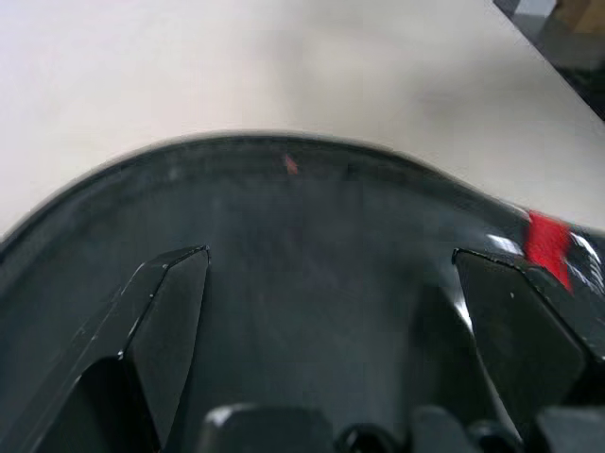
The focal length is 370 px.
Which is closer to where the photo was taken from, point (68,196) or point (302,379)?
point (302,379)

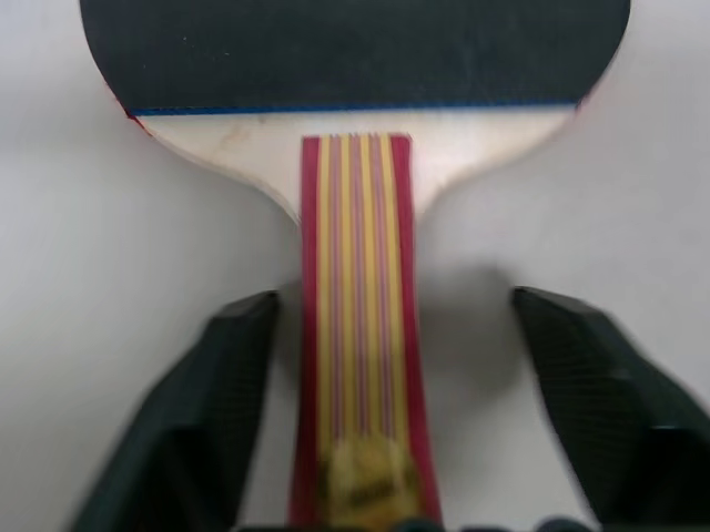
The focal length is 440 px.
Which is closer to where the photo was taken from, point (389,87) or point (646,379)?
point (646,379)

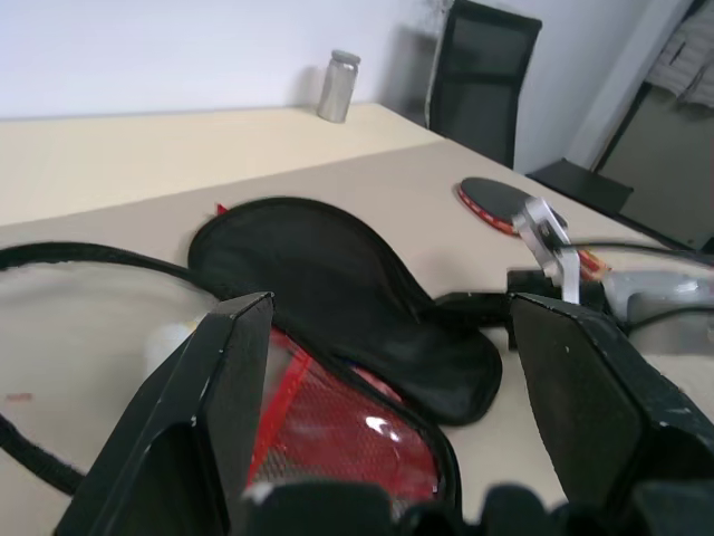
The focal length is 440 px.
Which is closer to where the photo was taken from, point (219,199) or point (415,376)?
point (415,376)

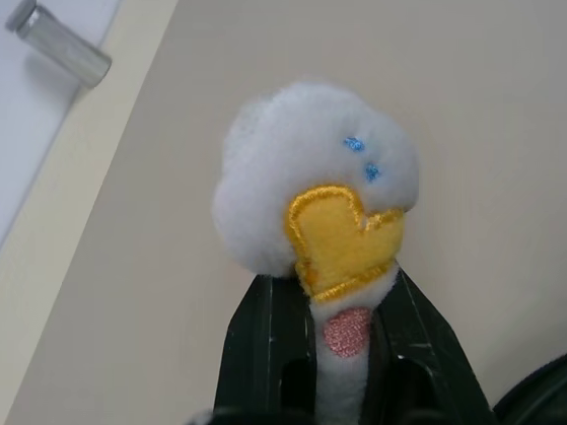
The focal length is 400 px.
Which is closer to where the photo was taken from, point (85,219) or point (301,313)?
point (301,313)

